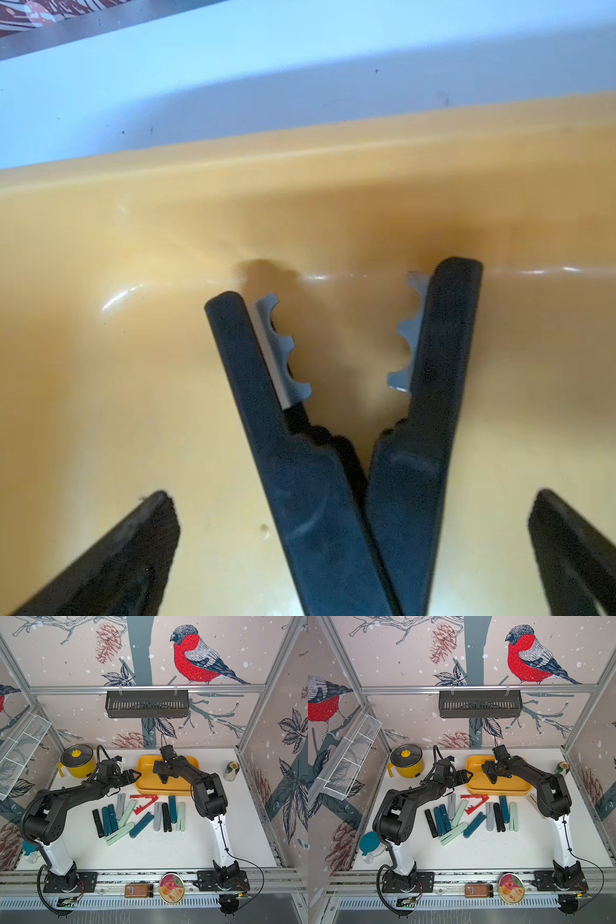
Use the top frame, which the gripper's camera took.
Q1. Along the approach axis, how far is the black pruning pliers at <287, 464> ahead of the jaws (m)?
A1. 0.026 m.

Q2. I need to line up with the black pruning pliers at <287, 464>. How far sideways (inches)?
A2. 0.9 in left.

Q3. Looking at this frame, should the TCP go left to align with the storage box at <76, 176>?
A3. Yes.

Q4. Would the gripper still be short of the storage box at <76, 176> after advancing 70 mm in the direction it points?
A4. No.

